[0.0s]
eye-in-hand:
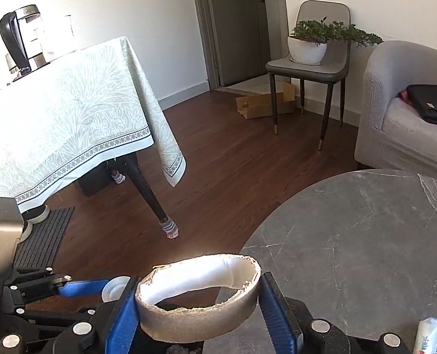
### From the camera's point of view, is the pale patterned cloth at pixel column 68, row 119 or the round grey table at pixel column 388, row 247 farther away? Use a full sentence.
When the round grey table at pixel column 388, row 247 and the pale patterned cloth at pixel column 68, row 119 are compared by camera distance, the farther is the pale patterned cloth.

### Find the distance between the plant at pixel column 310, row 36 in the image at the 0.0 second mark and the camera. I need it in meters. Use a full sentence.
The plant at pixel column 310, row 36 in the image at the 0.0 second mark appears at a camera distance of 1.1 m.

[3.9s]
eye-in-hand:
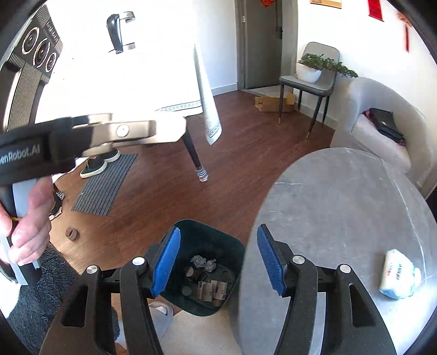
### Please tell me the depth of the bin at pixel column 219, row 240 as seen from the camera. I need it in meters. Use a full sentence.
Looking through the camera, the bin at pixel column 219, row 240 is about 0.5 m away.

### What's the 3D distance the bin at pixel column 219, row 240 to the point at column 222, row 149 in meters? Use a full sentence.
The distance from the bin at pixel column 219, row 240 to the point at column 222, row 149 is 0.8 m.

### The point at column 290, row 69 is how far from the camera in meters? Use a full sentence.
In camera coordinates, the point at column 290, row 69 has a depth of 2.1 m.

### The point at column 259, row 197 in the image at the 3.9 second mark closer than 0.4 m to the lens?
No.

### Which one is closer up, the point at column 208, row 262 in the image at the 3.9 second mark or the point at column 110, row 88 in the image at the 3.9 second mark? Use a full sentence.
Between the point at column 208, row 262 in the image at the 3.9 second mark and the point at column 110, row 88 in the image at the 3.9 second mark, the one closer to the camera is the point at column 110, row 88 in the image at the 3.9 second mark.

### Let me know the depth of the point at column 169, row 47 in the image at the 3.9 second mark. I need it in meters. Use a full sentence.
The image puts the point at column 169, row 47 in the image at the 3.9 second mark at a depth of 0.4 m.

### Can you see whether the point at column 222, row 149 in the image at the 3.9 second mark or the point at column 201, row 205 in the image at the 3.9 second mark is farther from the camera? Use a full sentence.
Given the point at column 222, row 149 in the image at the 3.9 second mark and the point at column 201, row 205 in the image at the 3.9 second mark, the farther one from the lens is the point at column 222, row 149 in the image at the 3.9 second mark.

